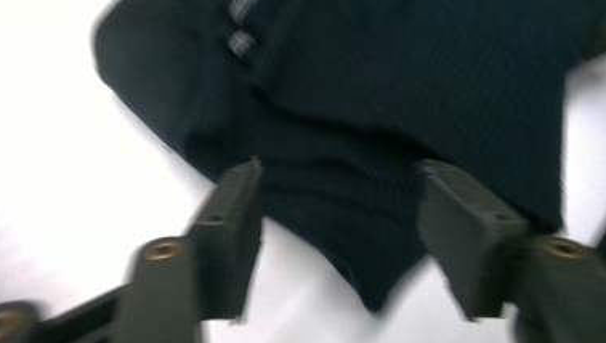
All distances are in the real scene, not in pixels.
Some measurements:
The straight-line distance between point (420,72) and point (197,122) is 5 in.
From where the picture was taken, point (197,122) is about 7 in away.
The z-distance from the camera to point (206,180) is 8 in.
